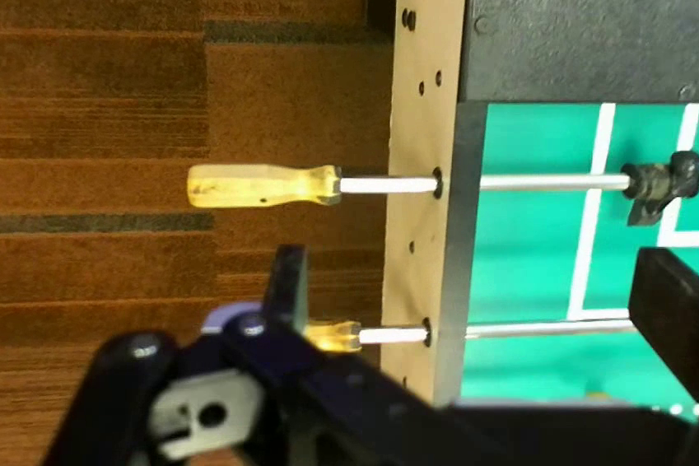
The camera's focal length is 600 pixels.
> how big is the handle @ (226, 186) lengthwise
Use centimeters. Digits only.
11.7
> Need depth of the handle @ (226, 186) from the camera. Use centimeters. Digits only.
46.8
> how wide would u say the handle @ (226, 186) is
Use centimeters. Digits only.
3.4
